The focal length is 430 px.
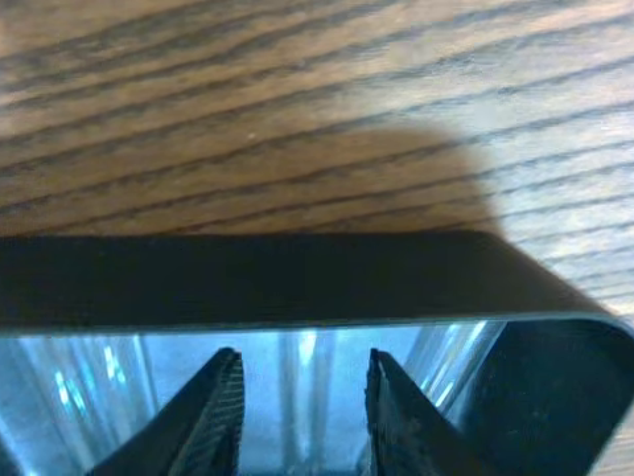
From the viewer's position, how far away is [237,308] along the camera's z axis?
0.254ft

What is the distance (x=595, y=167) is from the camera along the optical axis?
0.375 ft

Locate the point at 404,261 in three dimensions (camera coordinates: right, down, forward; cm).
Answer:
(2.0, 0.5, 10.0)

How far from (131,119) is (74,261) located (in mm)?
35

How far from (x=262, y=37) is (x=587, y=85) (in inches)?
3.02

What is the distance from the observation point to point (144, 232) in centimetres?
11.2

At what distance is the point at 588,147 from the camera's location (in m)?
0.111

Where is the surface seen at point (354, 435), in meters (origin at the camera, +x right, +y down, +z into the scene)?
(0.014, 0.074, 0.161)

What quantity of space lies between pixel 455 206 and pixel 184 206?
71 mm

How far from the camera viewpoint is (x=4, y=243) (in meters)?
0.105

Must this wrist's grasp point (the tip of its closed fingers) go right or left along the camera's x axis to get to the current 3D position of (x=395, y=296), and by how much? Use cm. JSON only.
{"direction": "right", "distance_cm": 1.8}

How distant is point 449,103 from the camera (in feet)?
0.336

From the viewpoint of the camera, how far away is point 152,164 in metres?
0.103

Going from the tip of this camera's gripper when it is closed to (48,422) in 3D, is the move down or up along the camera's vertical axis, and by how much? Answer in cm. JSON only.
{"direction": "down", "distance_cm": 3.2}

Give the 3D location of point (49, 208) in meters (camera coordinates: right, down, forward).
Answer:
(-0.067, -0.007, 0.106)

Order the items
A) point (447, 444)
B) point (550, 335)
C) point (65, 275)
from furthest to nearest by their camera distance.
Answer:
point (550, 335), point (65, 275), point (447, 444)

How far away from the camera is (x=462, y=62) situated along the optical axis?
98 mm

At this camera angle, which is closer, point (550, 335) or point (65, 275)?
point (65, 275)

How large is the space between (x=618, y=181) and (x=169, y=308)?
0.385 feet

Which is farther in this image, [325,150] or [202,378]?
[325,150]

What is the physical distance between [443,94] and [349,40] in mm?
25

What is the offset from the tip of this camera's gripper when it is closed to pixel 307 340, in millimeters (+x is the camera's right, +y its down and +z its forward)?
(0, 0, 34)

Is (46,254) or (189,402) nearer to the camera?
(189,402)

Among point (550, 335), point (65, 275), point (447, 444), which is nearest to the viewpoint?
point (447, 444)

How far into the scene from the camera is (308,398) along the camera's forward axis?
148 mm

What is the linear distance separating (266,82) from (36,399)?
0.420 ft

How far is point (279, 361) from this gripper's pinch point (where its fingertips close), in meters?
0.040
